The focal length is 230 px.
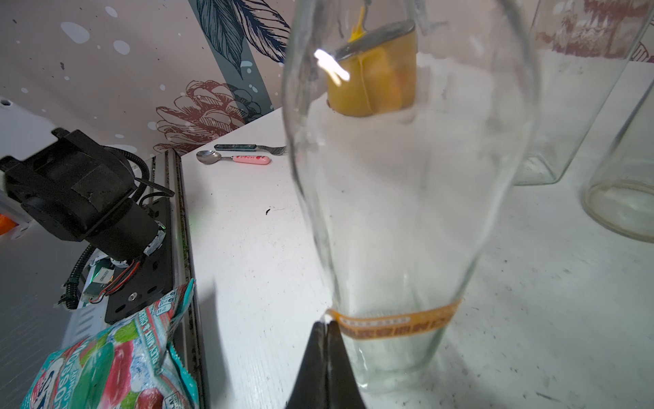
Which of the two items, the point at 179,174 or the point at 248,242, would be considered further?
the point at 179,174

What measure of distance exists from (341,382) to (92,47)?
25.54 inches

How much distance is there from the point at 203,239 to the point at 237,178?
12.2cm

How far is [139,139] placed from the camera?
528 mm

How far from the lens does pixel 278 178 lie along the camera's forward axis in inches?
14.85

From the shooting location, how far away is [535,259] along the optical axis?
20.2 cm

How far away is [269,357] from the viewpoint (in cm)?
20.1

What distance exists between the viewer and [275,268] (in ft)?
0.86

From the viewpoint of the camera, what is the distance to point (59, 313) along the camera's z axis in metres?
0.28

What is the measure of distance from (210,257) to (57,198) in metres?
0.15

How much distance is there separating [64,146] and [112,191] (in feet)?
0.18

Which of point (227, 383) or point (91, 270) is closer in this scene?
point (227, 383)

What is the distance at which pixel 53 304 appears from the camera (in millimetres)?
297

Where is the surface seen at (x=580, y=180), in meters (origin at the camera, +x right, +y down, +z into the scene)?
(0.271, -0.021, 0.243)

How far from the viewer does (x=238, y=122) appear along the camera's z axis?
0.61 metres

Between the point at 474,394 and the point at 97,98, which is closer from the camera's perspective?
the point at 474,394

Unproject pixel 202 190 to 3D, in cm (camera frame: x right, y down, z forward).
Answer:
(-21.9, -1.9, 41.0)
